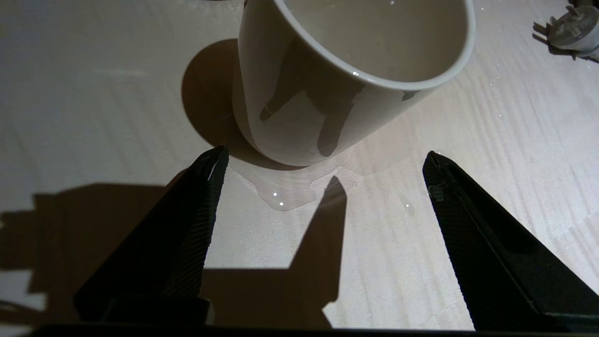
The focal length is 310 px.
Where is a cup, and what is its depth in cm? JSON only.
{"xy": [346, 80], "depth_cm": 8.6}
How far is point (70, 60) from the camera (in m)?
0.165
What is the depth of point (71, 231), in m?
0.143
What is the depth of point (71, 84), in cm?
16.2
